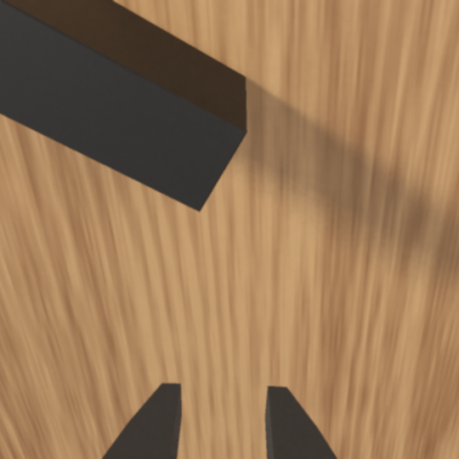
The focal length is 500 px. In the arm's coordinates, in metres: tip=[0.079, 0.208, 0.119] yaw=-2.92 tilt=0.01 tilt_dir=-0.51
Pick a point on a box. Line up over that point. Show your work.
Box: pixel (116, 92)
Where the gripper would land: (235, 127)
Offset right in the picture ~ -0.043 m
Offset up in the picture ~ 0.044 m
Picture right, in the arm's axes = (cos(yaw), sin(yaw)) = (cos(-2.92), sin(-2.92)) = (-0.976, -0.220)
Picture up, in the arm's axes = (-sin(yaw), cos(yaw)) = (0.220, -0.976)
Move = offset right * picture right + offset up * picture up = -0.043 * (-0.976, -0.220) + 0.044 * (0.220, -0.976) = (0.052, -0.033) m
New position = tip + move = (0.079, 0.208) + (0.052, -0.033) = (0.131, 0.175) m
Distance to move = sqrt(0.052**2 + (-0.033)**2) = 0.062 m
Lined up to begin with (within 0.02 m)? 0.062 >= 0.02, so no
